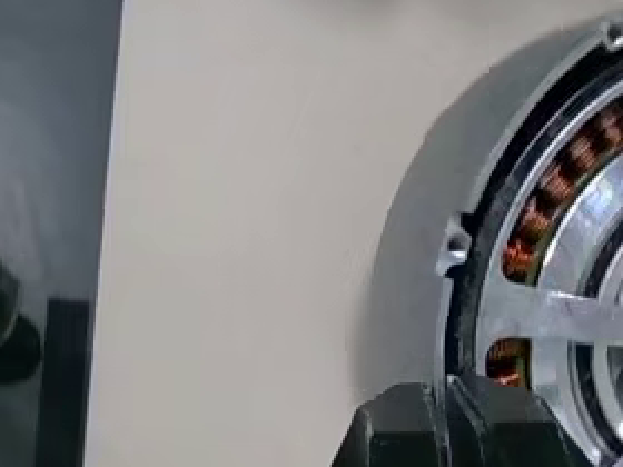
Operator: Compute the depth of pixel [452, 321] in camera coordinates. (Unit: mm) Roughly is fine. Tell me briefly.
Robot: About 119 millimeters from the camera.
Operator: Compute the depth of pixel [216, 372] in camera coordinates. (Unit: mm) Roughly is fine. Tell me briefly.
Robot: About 131 millimeters from the camera.
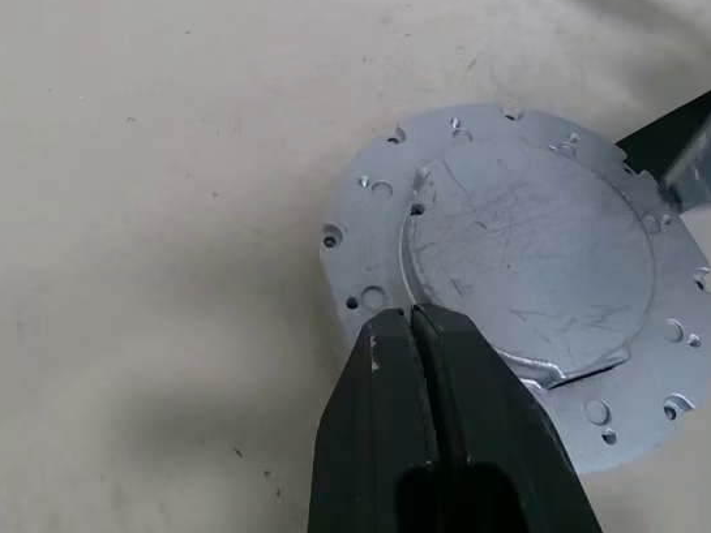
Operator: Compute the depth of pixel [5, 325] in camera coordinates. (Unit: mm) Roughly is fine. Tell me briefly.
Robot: About 117 millimeters from the camera.
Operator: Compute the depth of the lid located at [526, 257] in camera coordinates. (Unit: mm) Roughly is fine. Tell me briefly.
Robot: About 114 millimeters from the camera.
